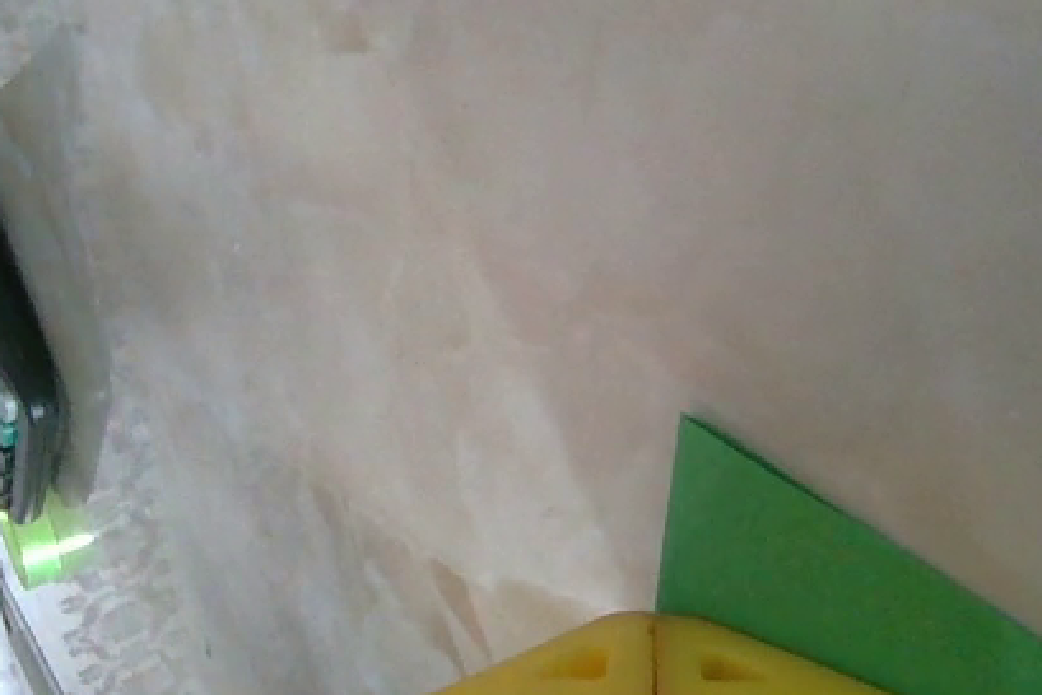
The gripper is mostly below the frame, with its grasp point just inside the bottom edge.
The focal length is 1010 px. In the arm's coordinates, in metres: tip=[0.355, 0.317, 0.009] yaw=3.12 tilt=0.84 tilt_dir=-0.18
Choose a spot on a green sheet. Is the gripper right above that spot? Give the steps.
Green sheet: pixel (765, 561)
Going straight down, the gripper lands at: (676, 657)
Gap right in the picture ≈ 0.012 m
Gap up in the picture ≈ 0.017 m
Picture right, in the arm's axes = (cos(yaw), sin(yaw)) = (cos(3.12), sin(3.12)) = (-1.000, 0.022)
Picture up, in the arm's axes = (-sin(yaw), cos(yaw)) = (-0.022, -1.000)
Move = gap right × picture right + gap up × picture up = 0.012 × (-1.000, 0.022) + 0.017 × (-0.022, -1.000) = (-0.012, -0.017) m
Goal = tip + move = (0.355, 0.317) + (-0.012, -0.017) = (0.343, 0.300) m
Distance to move = √((-0.012)² + (-0.017)²) = 0.021 m
Lined up (within 0.02 m)? 0.021 ≥ 0.02, so no
